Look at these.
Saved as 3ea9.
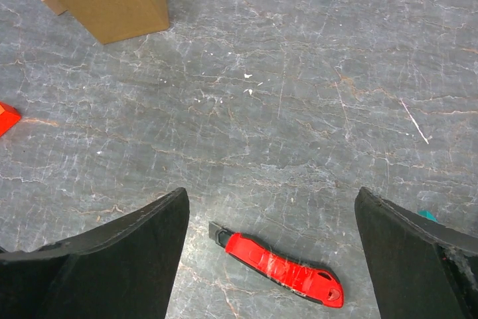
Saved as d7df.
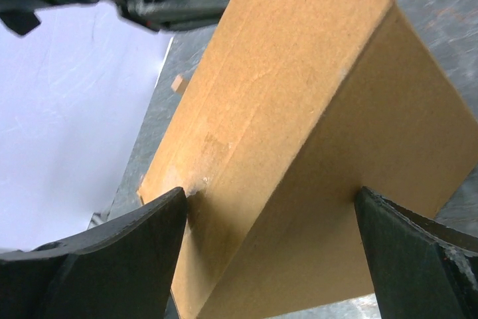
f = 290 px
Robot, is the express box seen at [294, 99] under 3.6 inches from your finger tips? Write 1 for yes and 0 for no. 1
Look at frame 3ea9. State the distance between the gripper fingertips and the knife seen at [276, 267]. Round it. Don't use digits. Eight inches
